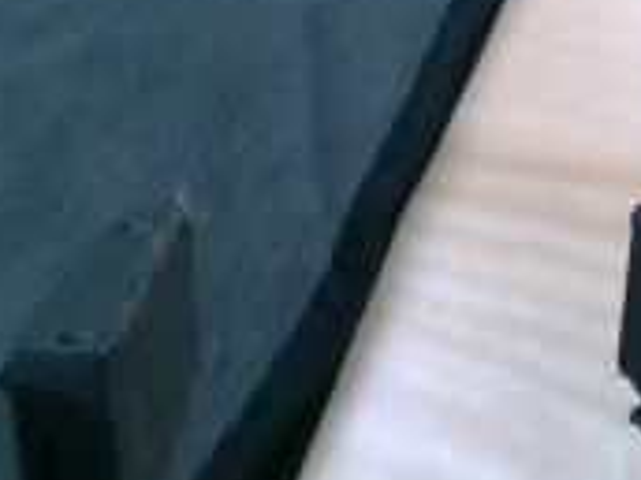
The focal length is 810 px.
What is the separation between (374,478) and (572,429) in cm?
3.8

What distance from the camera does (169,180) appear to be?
196mm

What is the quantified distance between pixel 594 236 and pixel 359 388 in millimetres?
61

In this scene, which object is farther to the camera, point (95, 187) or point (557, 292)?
point (95, 187)

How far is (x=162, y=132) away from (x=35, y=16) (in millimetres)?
66

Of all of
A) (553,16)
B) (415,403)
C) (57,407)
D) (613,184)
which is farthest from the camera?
(553,16)

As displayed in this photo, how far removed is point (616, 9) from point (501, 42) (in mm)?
33

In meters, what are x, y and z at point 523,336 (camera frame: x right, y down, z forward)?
(0.041, 0.020, 0.164)

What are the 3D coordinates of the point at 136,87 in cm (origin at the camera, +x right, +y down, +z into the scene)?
(-4.8, -4.0, 21.4)

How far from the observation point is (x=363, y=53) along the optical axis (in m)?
0.209

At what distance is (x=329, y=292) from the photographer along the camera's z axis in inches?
6.78

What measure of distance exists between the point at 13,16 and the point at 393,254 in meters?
0.139

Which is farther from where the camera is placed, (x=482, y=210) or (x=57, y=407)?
(x=482, y=210)

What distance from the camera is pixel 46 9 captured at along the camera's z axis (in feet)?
0.782

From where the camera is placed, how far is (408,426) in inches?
6.21

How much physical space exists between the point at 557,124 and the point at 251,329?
0.290ft

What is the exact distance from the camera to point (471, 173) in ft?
0.623

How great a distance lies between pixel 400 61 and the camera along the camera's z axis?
205 millimetres

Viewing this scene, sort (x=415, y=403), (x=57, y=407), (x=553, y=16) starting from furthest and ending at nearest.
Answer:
1. (x=553, y=16)
2. (x=415, y=403)
3. (x=57, y=407)

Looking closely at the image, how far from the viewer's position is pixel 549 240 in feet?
0.575

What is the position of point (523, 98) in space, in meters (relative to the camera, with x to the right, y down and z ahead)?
(0.051, -0.035, 0.200)

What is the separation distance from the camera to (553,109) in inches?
7.72
